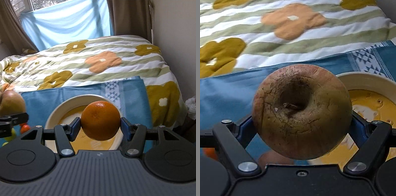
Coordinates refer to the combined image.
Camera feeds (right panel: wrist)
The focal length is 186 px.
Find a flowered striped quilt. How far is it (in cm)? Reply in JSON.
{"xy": [256, 24], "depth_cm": 81.2}
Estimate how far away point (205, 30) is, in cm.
81.3
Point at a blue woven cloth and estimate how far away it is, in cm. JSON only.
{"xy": [211, 98], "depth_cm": 31.9}
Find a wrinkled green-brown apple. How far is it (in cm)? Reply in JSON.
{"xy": [302, 112], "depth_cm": 11.0}
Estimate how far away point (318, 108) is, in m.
0.108
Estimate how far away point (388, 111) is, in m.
0.291
